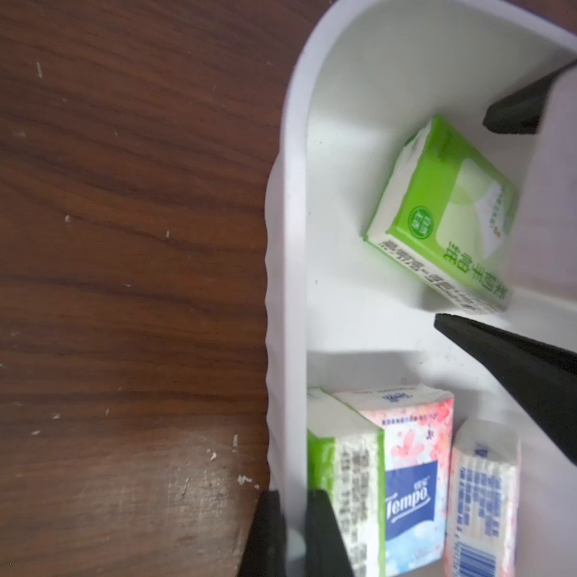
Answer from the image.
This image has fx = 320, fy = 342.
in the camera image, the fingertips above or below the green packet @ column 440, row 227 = below
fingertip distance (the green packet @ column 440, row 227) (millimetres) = 107
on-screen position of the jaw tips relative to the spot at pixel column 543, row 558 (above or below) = above
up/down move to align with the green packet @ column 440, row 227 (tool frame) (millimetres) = 56 up
